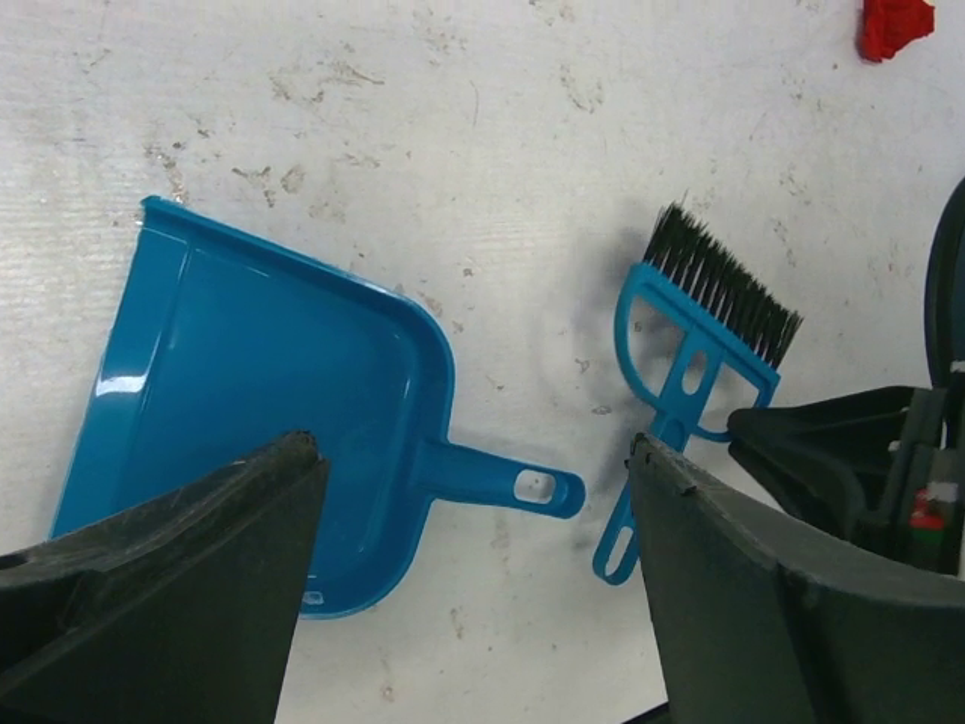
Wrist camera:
<question>From the wrist camera view, is the blue dustpan at <264, 346> on the gripper's left side?</question>
<answer>yes</answer>
<question>Which side would I find the small blue hand brush on relative to my fingers, left or right?</question>
<answer>right</answer>
<question>By how much, and which way, is the dustpan handle at <459, 474> off to the side of the gripper (m)?</question>
<answer>0.009 m left</answer>
<question>How much reach is still needed along the approach axis to get level with the blue dustpan at <264, 346> (m)?</question>
<answer>0.069 m</answer>
<question>Along the viewing direction, how far away is the dustpan handle at <459, 474> (m)?</question>
<answer>0.252 m</answer>
